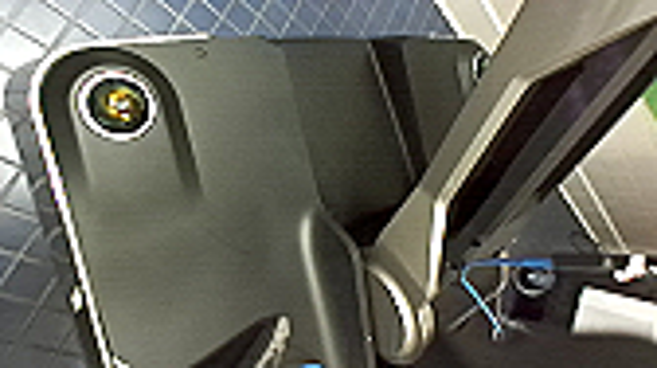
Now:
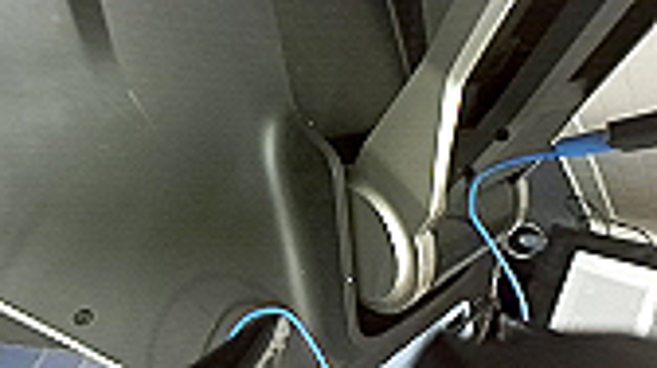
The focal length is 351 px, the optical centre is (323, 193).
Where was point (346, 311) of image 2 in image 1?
[367, 363]
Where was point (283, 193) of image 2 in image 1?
[315, 273]
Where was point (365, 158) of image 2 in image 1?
[379, 247]
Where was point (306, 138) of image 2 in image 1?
[331, 231]
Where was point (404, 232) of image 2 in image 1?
[409, 305]
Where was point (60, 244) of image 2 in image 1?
[169, 326]
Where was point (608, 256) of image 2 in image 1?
[612, 291]
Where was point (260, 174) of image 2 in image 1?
[298, 260]
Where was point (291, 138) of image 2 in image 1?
[320, 233]
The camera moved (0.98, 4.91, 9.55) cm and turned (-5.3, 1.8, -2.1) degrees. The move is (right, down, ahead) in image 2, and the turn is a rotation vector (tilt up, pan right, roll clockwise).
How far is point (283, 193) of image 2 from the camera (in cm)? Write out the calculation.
In image 1: (315, 273)
Lens distortion: small
Without the rotation = (315, 273) rotated by (5.3, -1.8, 2.1) degrees = (302, 239)
Disparity in y = 239 - 193 = 46 px
Pixels from centre = 239 - 193 = 46 px
Depth = (focal length × move down - pixels from centre × move ahead) / disparity = (351 × 4.91 - 46 × 9.55) / 46 = (1723.41 - 439.3) / 46 = 1284.11 / 46 = 27.9 cm
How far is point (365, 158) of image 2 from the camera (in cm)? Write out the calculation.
In image 1: (379, 247)
Lens distortion: small
Without the rotation = (379, 247) rotated by (5.3, -1.8, 2.1) degrees = (366, 216)
Disparity in y = 216 - 158 = 58 px
Pixels from centre = 216 - 193 = 23 px
Depth = (focal length × move down - pixels from centre × move ahead) / disparity = (351 × 4.91 - 23 × 9.55) / 58 = (1723.41 - 219.65) / 58 = 1503.76 / 58 = 25.9 cm
